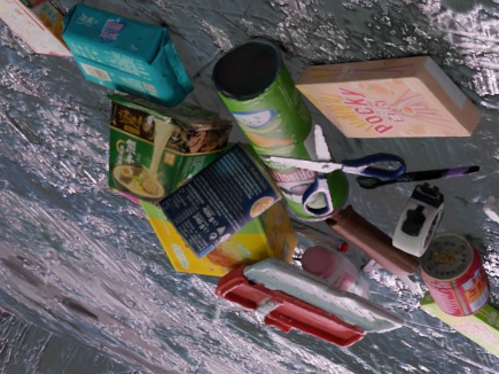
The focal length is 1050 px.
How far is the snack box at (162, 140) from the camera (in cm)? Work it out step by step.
Edge pixels: (108, 143), (228, 143)
Physical span parallel to the image plane ~ 13.2 cm
Apparent span = 228 - 108 = 120 px
Depth = focal length * physical span / apparent span = 1050 * 13.2 / 120 = 115.5 cm
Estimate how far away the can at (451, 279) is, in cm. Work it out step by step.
Edge pixels: (456, 233), (456, 317)
Physical span parallel to the image plane ~ 9.3 cm
Apparent span = 317 - 233 = 84 px
Depth = focal length * physical span / apparent span = 1050 * 9.3 / 84 = 116.2 cm
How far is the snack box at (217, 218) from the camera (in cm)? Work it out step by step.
Edge pixels: (165, 253), (278, 192)
Physical span parallel to the image plane ~ 15.8 cm
Apparent span = sqrt((278 - 165)**2 + (253 - 192)**2) = 128 px
Depth = focal length * physical span / apparent span = 1050 * 15.8 / 128 = 129.6 cm
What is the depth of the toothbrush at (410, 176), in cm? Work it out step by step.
Edge pixels: (358, 184), (480, 170)
Physical span parallel to the image plane ~ 12.4 cm
Apparent span = sqrt((480 - 358)**2 + (184 - 170)**2) = 123 px
Depth = focal length * physical span / apparent span = 1050 * 12.4 / 123 = 105.9 cm
